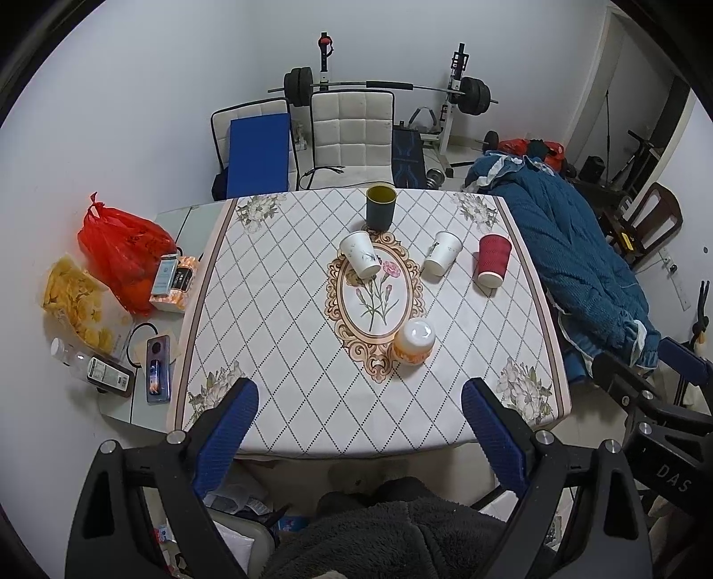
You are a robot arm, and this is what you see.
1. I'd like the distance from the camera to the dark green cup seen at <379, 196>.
639 millimetres
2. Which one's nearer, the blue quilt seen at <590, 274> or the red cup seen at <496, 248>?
the red cup
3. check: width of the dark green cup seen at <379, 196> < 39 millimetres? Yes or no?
no
